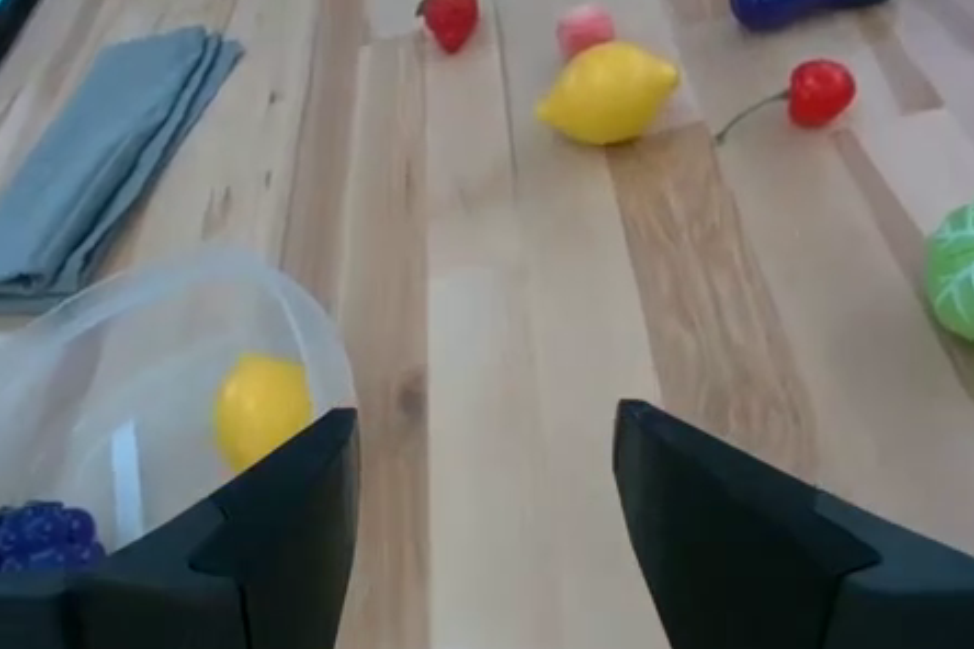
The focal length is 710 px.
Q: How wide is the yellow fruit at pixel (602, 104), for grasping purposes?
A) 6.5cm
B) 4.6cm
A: B
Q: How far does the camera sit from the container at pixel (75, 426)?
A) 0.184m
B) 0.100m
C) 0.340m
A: C
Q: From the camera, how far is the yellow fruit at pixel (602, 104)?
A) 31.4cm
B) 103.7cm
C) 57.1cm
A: A
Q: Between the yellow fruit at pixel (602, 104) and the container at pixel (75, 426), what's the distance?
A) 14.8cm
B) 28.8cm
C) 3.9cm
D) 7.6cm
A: B
